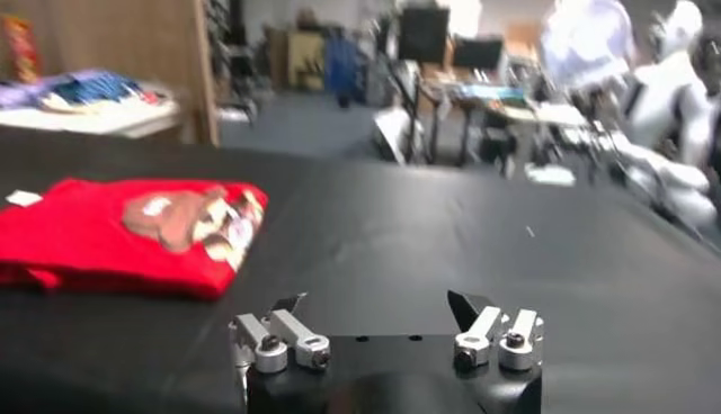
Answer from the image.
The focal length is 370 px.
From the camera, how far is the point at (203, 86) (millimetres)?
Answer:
approx. 1539 mm
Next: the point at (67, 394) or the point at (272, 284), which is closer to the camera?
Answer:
the point at (67, 394)
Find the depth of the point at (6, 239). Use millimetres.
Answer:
approx. 358 mm
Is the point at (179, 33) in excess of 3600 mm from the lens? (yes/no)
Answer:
no
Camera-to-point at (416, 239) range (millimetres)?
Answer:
approx. 561 mm
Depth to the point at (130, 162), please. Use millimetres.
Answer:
approx. 764 mm
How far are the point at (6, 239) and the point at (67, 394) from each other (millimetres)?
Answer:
approx. 212 mm
